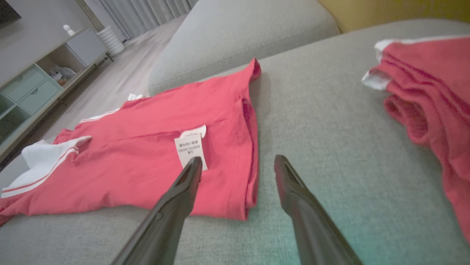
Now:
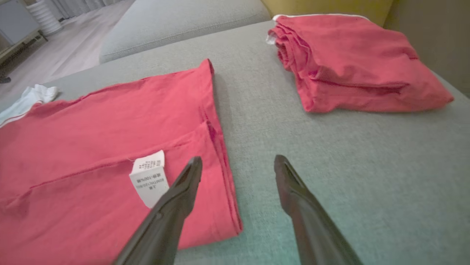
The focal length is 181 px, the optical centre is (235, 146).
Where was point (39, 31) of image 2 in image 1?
[106, 53]
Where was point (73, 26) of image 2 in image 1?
[134, 46]
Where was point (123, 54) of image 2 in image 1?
[170, 82]
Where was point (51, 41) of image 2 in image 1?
[116, 61]
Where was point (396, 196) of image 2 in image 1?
out of view
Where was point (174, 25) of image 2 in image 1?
[222, 48]
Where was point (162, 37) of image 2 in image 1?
[209, 62]
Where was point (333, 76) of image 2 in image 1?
out of view
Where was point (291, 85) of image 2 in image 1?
[421, 168]
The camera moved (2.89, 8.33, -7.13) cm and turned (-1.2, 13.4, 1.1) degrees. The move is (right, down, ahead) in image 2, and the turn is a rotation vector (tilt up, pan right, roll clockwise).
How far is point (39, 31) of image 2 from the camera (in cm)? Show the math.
Match in image 1: (106, 53)
Lens distortion: too large to triangulate
Depth ≈ 204.4 cm
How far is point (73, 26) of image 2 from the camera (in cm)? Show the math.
Match in image 1: (134, 46)
Lens distortion: too large to triangulate
Depth ≈ 227.7 cm
